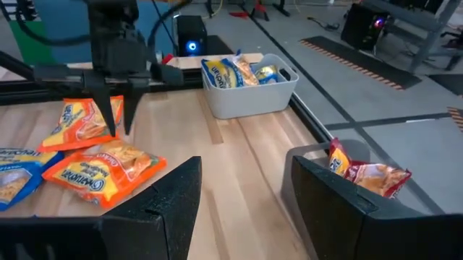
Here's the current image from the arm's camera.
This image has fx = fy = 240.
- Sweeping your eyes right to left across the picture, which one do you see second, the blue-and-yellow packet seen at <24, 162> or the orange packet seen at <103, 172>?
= the blue-and-yellow packet
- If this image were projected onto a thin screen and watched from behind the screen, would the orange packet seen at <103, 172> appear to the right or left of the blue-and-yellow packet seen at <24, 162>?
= left
